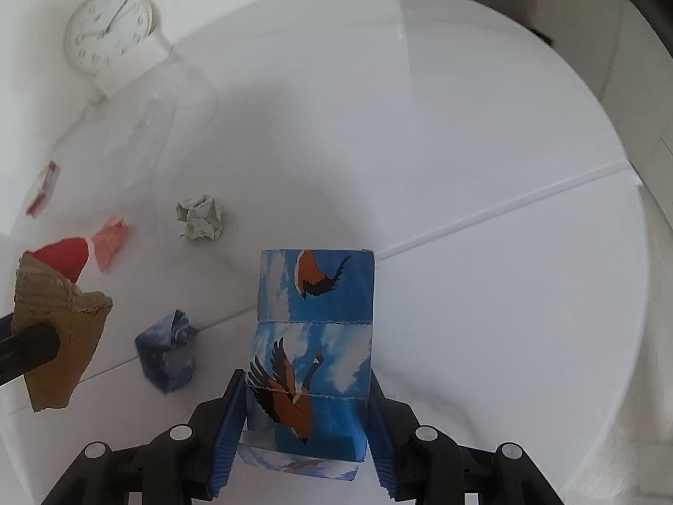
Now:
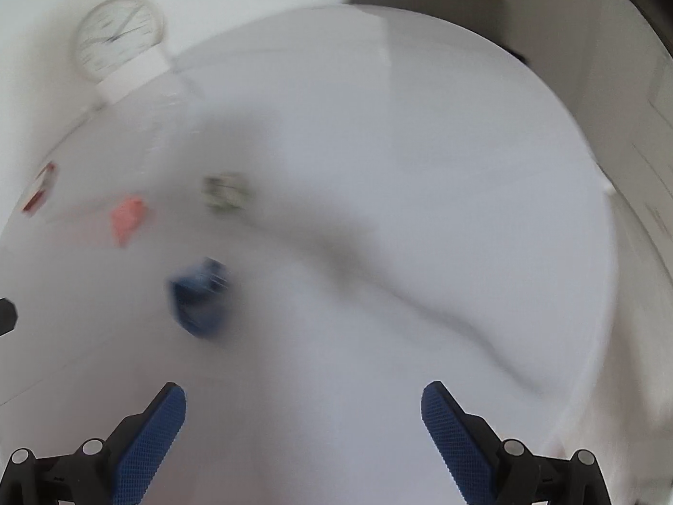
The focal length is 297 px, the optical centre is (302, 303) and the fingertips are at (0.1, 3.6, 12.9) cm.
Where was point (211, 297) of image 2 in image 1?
[173, 351]
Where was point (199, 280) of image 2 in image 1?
[159, 335]
